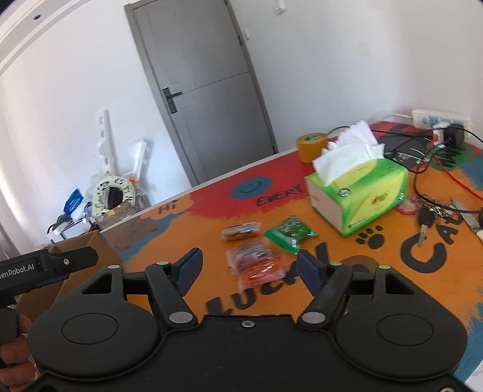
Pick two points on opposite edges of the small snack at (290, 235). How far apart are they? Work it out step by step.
Physical size: about 4.3 cm
Edge pixels: (281, 247), (301, 221)
Size in pixels = sqrt((301 - 281)^2 + (247 - 221)^2) = 33 px
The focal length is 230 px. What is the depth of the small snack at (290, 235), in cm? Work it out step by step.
Distance = focal length * physical size / size in pixels = 230 * 4.3 / 33 = 30.0 cm
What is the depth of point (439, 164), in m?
0.331
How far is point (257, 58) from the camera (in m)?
1.535
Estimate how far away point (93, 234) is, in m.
0.301
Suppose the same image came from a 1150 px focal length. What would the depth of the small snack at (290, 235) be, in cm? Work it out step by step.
Distance = focal length * physical size / size in pixels = 1150 * 4.3 / 33 = 149.8 cm
